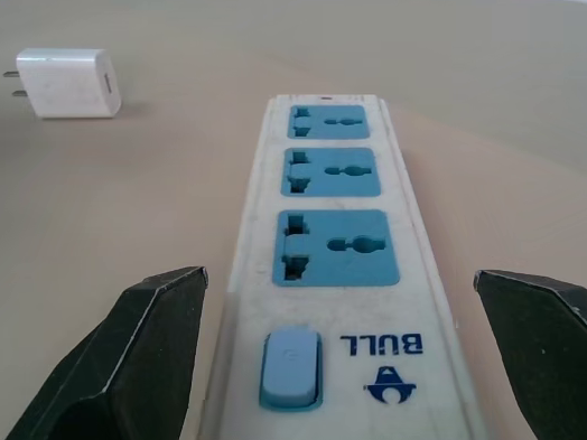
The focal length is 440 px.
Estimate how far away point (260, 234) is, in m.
0.127
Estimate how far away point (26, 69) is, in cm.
23.5
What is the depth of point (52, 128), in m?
0.255
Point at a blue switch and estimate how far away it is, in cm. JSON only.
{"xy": [291, 383], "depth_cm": 8.4}
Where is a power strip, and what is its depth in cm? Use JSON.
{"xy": [338, 373], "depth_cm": 9.0}
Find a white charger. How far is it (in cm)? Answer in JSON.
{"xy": [70, 82], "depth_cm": 24.3}
